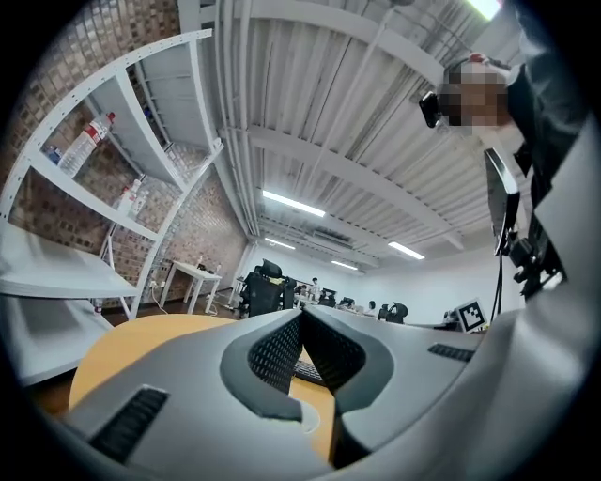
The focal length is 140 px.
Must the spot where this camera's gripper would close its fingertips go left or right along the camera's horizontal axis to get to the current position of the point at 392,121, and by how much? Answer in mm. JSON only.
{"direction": "right", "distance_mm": 1061}

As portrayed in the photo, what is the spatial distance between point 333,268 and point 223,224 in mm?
3726

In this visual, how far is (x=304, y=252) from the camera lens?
4.83m

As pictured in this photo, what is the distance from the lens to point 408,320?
124.55 inches

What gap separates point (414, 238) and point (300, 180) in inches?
130.16

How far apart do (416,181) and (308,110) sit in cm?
193.6

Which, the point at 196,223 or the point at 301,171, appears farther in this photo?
the point at 301,171

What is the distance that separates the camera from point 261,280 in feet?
4.40

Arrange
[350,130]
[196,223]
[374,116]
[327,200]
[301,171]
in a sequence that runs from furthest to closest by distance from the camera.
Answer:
[327,200], [301,171], [196,223], [350,130], [374,116]

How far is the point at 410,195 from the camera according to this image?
6.649 feet

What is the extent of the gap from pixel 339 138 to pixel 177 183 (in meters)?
1.93

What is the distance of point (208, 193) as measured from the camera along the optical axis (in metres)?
2.03

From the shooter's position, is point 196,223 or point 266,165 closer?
point 196,223

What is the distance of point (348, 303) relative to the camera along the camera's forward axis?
13.076 ft

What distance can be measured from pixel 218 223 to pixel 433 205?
14.109 ft

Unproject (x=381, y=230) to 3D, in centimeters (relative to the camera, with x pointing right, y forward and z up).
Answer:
(207.7, 343.7, 24.9)

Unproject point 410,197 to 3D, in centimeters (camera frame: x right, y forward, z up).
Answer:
(184.9, 202.6, 72.5)

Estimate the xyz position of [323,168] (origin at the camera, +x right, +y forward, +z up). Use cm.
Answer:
(29.4, 186.3, 101.0)

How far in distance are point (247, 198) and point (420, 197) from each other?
349.5cm

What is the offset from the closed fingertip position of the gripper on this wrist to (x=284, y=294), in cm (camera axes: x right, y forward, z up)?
(-25.7, 171.1, -67.8)

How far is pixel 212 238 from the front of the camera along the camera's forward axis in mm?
2666

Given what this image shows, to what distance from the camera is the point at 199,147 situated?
93.8 centimetres

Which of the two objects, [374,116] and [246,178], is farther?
[246,178]

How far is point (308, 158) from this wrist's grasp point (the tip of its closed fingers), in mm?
2028

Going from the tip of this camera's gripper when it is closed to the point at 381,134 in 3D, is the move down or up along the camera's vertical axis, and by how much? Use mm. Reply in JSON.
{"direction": "up", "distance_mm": 1396}

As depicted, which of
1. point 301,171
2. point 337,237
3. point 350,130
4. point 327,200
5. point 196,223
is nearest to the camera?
point 350,130

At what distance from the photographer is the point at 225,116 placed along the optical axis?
4.118 feet
